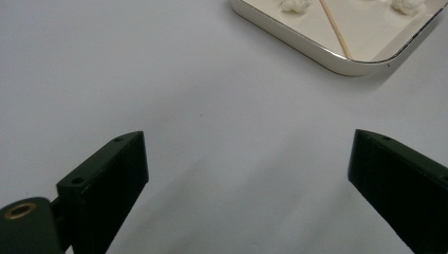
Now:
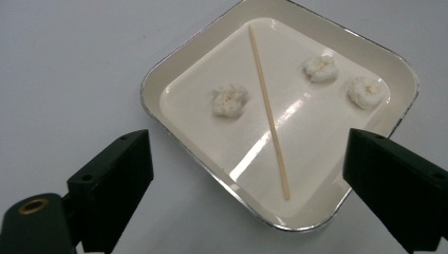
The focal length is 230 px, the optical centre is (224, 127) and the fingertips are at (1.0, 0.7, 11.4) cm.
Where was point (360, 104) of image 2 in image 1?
[404, 8]
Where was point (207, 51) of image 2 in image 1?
out of view
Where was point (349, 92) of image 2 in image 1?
[393, 2]
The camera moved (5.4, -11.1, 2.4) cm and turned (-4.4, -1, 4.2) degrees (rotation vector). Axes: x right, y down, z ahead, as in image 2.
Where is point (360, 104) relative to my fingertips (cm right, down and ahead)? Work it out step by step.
In image 1: (404, 8)
Lens distortion: small
With the camera's turn undone = (404, 8) rotated by (4.4, 1, -4.2) degrees = (409, -31)
Shift in y = -31 - 104 = -135 px
Pixels from centre = -31 - 127 = -158 px
Depth = (focal length * move down - pixels from centre * move ahead) / shift = (230 * (-11.1) - (-158) * 2.4) / (-135) = (-2553 - (-379.2)) / (-135) = -2173.8 / (-135) = 16.1 cm
Right of the camera = (x - centre x) * depth / focal length = (360 - 224) * 16.1 / 230 = 9.5 cm
Down from the camera = (y - centre y) * depth / focal length = (104 - 127) * 16.1 / 230 = -1.6 cm
From the fingertips = (right, down, depth) - fingertips = (9.5, -1.6, 16.1) - (1.0, 0.7, 11.4) = (8.5, -2.3, 4.7) cm
Would the fingertips close on that exact spot? no
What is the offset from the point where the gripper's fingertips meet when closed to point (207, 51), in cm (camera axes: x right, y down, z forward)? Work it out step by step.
In image 1: out of view, so can't triangulate
Depth: about 19.3 cm
Right of the camera = (x - centre x) * depth / focal length = (207 - 224) * 19.3 / 230 = -1.4 cm
Down from the camera = (y - centre y) * depth / focal length = (51 - 127) * 19.3 / 230 = -6.4 cm
From the fingertips = (right, down, depth) - fingertips = (-1.4, -6.4, 19.3) - (1.0, 0.7, 11.4) = (-2.4, -7.1, 7.9) cm
Would the fingertips close on that exact spot? no
